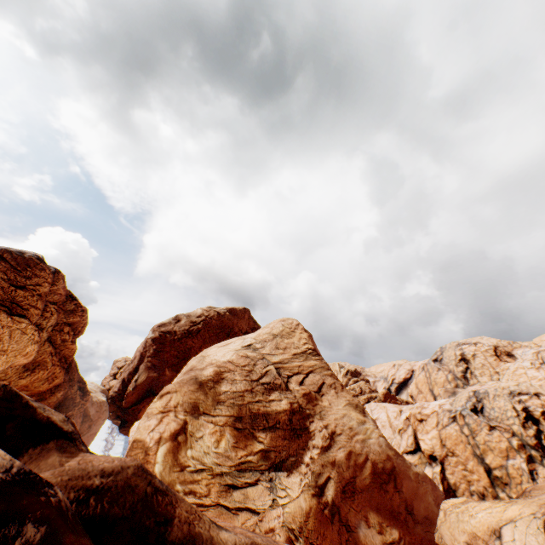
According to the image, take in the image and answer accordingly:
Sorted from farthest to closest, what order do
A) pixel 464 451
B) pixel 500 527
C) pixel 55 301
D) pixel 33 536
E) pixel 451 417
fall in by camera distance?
1. pixel 451 417
2. pixel 464 451
3. pixel 55 301
4. pixel 500 527
5. pixel 33 536

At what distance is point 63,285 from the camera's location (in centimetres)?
2731

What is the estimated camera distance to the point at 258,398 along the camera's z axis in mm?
25781

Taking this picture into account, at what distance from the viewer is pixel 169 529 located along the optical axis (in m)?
4.45

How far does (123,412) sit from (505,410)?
55.9 metres

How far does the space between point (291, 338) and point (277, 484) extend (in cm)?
1719

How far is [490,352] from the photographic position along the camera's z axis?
74188mm

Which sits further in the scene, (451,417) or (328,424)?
(451,417)

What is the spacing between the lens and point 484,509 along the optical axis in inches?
517

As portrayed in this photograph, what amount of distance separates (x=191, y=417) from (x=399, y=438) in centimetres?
4073

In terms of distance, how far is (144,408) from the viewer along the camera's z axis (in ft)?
141

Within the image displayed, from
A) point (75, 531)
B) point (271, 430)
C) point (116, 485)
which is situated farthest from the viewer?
point (271, 430)

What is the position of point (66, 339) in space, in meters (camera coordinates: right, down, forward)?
(-20.71, 6.73, 27.44)

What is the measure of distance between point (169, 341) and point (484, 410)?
161 ft

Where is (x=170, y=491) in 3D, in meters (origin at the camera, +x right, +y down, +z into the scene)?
(-1.94, 4.18, 5.19)

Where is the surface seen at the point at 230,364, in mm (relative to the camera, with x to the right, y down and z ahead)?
(-4462, 9690, 28844)

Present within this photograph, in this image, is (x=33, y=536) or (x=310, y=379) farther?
(x=310, y=379)

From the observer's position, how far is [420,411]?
44188 millimetres

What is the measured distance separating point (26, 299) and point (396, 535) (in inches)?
1357

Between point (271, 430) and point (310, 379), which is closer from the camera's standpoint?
point (271, 430)

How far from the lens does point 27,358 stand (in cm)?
2166

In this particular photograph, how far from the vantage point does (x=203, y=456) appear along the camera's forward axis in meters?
22.4

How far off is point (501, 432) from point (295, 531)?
31.3 meters
